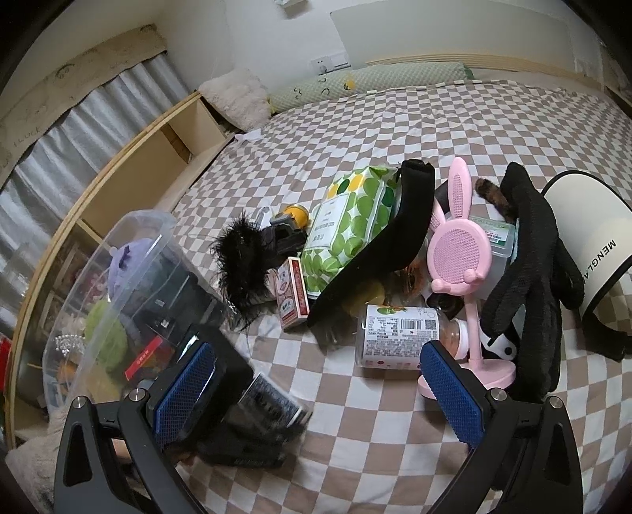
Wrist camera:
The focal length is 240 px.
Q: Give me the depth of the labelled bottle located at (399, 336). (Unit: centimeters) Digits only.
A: 20.8
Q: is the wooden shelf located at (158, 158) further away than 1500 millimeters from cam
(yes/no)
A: No
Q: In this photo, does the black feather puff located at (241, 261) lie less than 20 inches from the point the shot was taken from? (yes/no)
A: Yes
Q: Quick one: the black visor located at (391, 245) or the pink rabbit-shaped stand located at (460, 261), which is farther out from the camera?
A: black visor
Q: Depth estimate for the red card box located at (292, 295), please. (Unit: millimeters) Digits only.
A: 325
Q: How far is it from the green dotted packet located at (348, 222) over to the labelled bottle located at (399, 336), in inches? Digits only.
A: 5.2
